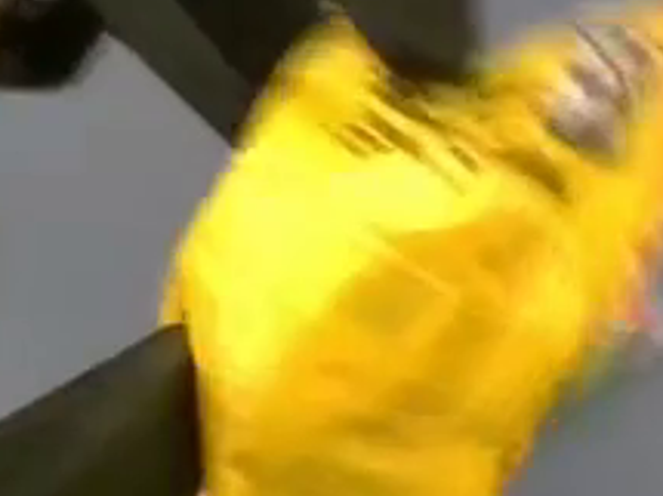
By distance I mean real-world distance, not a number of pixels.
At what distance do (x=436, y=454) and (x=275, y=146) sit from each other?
0.109ft

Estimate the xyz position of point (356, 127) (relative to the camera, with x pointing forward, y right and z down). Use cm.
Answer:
(9.5, 0.2, -1.1)

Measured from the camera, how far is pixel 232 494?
0.09 metres

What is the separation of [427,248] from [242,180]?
0.91 inches

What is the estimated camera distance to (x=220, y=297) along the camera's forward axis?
9.5 centimetres

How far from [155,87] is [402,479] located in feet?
1.09

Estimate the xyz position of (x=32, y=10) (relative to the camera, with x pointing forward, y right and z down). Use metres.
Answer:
(0.196, -0.058, -0.046)

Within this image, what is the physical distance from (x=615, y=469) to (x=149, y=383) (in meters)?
0.18

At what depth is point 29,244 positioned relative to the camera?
14.35 inches

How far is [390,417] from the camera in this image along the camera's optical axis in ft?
0.29

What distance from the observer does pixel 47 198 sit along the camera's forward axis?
378mm

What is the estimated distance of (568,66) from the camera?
9.1 centimetres

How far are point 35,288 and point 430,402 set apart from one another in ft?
0.93

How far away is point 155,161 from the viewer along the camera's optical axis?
0.37 m

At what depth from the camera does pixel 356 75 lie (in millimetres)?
98

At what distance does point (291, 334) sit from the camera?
88 millimetres

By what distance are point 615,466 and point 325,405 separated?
6.76 inches

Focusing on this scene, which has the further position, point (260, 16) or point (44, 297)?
point (44, 297)

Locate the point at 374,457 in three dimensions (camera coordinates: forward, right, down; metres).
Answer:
(0.090, 0.004, 0.018)
